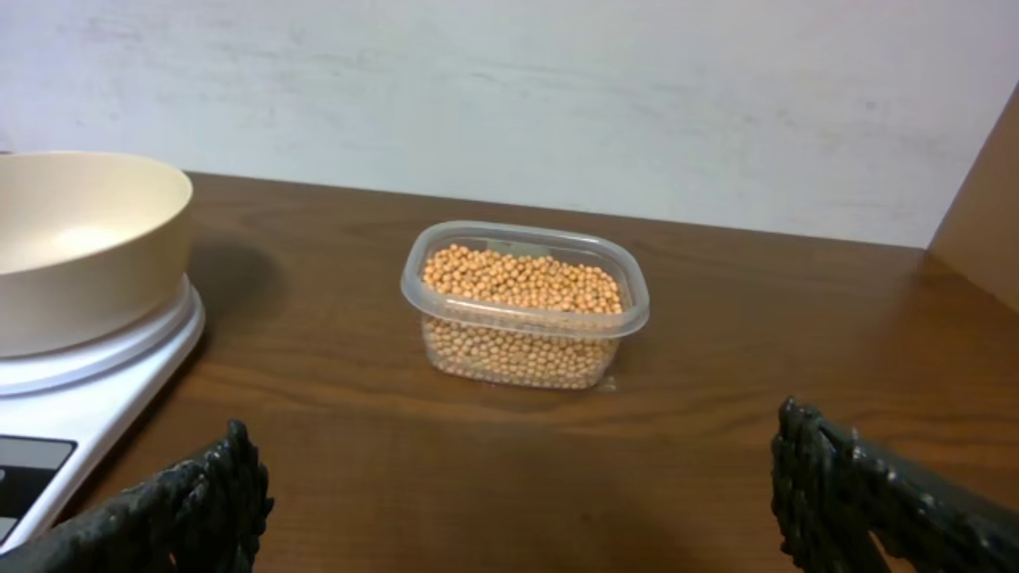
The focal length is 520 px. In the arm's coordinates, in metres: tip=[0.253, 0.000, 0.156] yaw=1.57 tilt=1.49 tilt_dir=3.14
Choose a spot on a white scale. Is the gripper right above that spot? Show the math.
White scale: at (80, 390)
Spot straight below the gripper: below the picture
Error right in the picture ≈ -0.217 m
Error up in the picture ≈ 0.144 m
Picture right, in the arm's axes = (cos(yaw), sin(yaw)) = (cos(1.57), sin(1.57)) = (0.001, 1.000)
Picture up, in the arm's axes = (-sin(yaw), cos(yaw)) = (-1.000, 0.001)
Move = error right · picture right + error up · picture up = -0.217 · (0.001, 1.000) + 0.144 · (-1.000, 0.001) = (-0.144, -0.217) m
Goal = tip + move = (0.253, 0.000) + (-0.144, -0.217) = (0.109, -0.217) m
Length of the move = √((-0.144)² + (-0.217)²) = 0.260 m
Lined up (within 0.02 m)? 0.260 ≥ 0.02, so no
